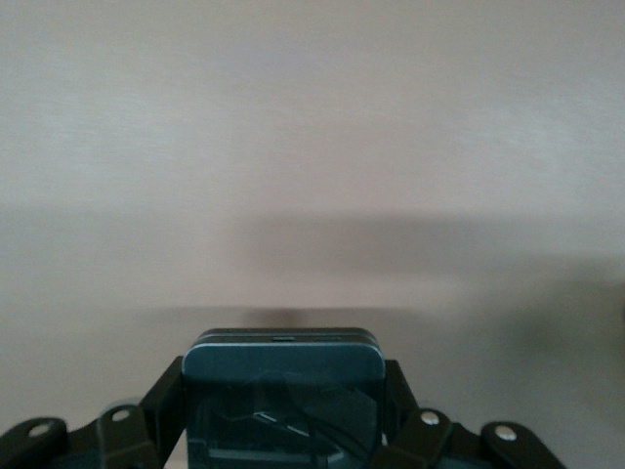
[request] Estimate depth: the spot at column 565, row 117. Roughly is fine.
[reply] 19 cm
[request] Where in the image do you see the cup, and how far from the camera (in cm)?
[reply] not visible
[request] Which sits in front relative to the camera, the spot at column 413, row 112 or the black phone seen at column 283, row 362?
[reply] the black phone seen at column 283, row 362
